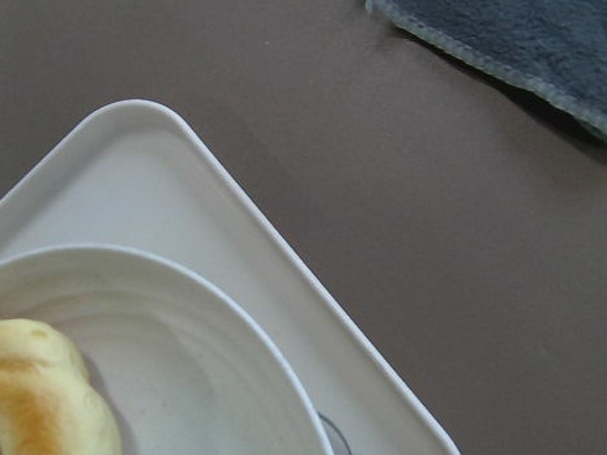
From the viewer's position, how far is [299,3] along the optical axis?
262mm

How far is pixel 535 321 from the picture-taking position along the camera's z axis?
0.710ft

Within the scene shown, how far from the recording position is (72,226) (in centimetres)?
27.0

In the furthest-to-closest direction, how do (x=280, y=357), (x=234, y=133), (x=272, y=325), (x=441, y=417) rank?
(x=234, y=133)
(x=272, y=325)
(x=441, y=417)
(x=280, y=357)

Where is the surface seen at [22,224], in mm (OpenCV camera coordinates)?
(-129, -1, 278)

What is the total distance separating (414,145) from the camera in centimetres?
23.9

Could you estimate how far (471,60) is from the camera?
0.773ft

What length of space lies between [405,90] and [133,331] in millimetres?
142

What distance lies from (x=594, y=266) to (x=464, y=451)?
8.1cm

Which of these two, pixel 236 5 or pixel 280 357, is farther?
pixel 236 5

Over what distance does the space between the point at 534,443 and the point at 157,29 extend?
23.3cm

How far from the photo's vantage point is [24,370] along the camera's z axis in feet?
0.658

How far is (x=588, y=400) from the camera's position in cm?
20.8

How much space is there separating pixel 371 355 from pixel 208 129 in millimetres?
119

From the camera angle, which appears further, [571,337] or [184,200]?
[184,200]

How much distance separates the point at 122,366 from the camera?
22.5 centimetres

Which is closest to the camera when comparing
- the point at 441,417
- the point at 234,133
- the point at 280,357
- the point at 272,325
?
the point at 280,357

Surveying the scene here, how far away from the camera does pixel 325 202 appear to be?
0.244 metres

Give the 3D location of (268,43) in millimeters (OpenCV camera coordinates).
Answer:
(-15, -79, 262)

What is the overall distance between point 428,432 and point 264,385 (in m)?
0.063

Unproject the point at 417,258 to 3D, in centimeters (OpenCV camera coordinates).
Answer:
(4.3, 1.2, 23.1)

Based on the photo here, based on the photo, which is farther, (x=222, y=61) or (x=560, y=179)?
(x=222, y=61)
